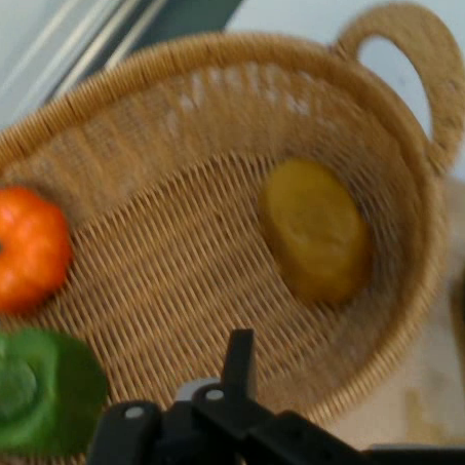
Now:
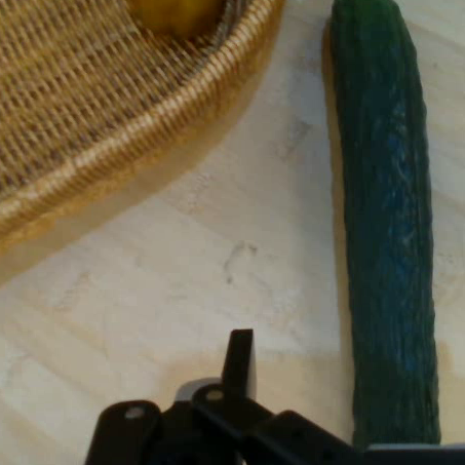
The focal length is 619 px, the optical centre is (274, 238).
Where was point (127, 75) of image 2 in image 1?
[282, 331]
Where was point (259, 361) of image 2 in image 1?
out of view
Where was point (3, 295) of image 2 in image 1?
out of view
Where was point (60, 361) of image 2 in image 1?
out of view
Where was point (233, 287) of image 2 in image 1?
out of view
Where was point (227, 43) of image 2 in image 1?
[391, 346]
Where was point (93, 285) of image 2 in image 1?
out of view
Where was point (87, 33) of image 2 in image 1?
[246, 292]
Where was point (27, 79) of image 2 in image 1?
[197, 333]
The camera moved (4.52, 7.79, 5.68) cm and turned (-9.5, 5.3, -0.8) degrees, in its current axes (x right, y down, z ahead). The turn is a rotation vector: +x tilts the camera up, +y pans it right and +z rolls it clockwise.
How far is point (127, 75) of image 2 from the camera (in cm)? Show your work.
Match in image 1: (282, 331)
Lens distortion: small
With the camera's turn undone = (282, 331) rotated by (9.5, -5.3, 0.8) degrees = (224, 227)
Parallax in y = 227 − 75 = 152 px
Pixels from centre = 227 − 238 = -11 px
Depth = (focal length × move down − pixels from centre × move ahead) ÷ parallax = (619 × 7.79 − (-11) × 5.68) ÷ 152 = (4822.01 − (-62.48)) ÷ 152 = 4884.49 ÷ 152 = 32.1 cm
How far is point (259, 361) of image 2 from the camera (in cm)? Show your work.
Match in image 1: out of view, so can't triangulate
Depth ≈ 28.6 cm
